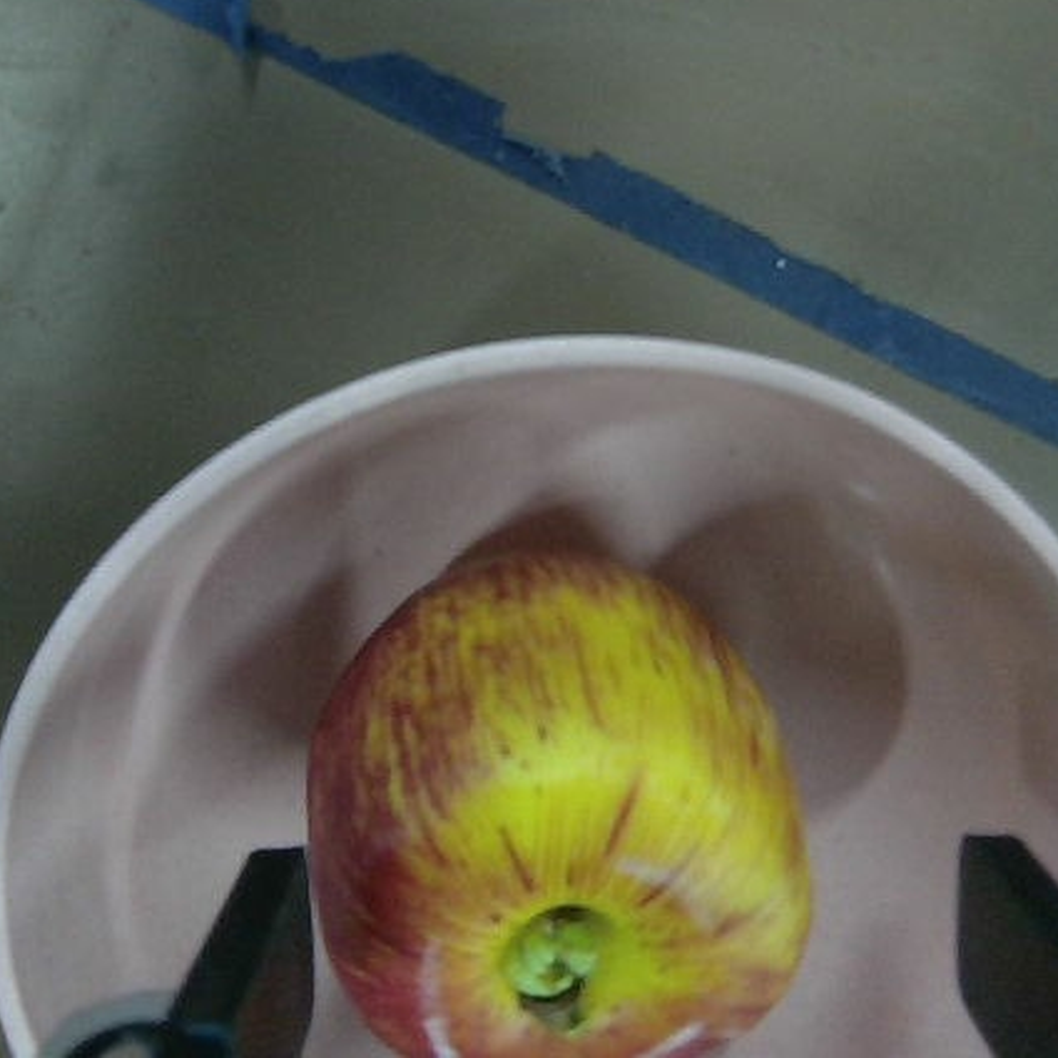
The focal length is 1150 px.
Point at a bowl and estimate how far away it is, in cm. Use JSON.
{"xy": [937, 653], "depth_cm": 18.4}
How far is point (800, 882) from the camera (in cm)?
15.4
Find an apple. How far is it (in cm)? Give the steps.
Pixel: (561, 852)
Endpoints: (307, 805), (797, 805)
Size in the image = 797 - 307 = 490 px
Actual size ~ 6.6 cm
Distance = focal length * actual size / size in the image = 1150 * 6.6 / 490 = 15.5 cm
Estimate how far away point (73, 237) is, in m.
0.189
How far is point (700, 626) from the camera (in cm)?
16.5
